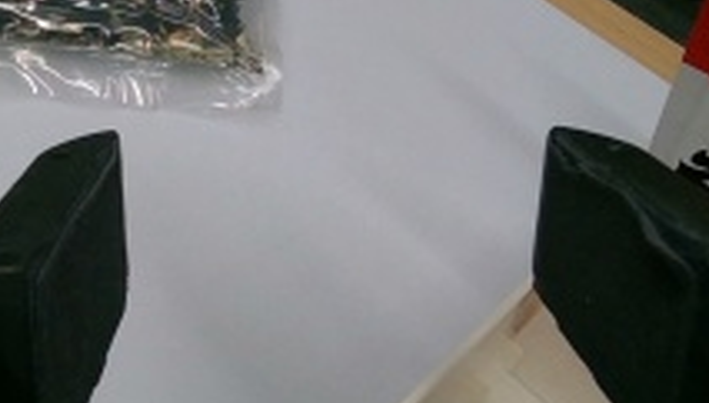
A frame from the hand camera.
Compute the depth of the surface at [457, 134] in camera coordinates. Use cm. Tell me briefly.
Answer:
Seen from the camera, the surface at [457, 134] lies at a depth of 36.1cm.
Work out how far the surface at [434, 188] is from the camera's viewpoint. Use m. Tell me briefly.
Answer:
The distance from the camera to the surface at [434, 188] is 0.335m.
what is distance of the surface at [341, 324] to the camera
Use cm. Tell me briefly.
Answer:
In camera coordinates, the surface at [341, 324] has a depth of 28.1cm.
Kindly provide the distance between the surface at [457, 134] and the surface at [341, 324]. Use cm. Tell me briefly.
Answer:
A straight line from the surface at [457, 134] to the surface at [341, 324] would be 12.5cm long.
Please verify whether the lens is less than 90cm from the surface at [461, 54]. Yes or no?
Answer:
yes
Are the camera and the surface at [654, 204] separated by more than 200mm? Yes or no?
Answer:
no
